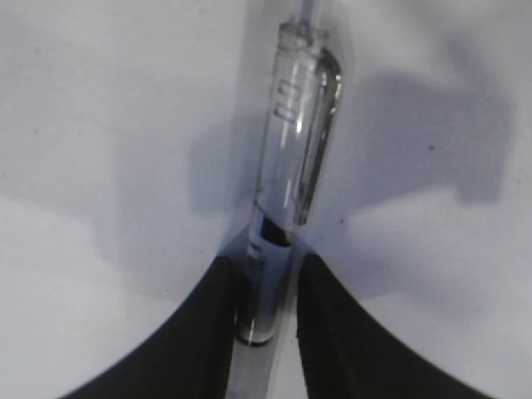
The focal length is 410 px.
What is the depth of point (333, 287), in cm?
9.7
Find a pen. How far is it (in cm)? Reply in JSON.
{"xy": [307, 74], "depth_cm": 9.0}
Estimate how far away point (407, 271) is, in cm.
11.7
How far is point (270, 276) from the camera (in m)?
0.110
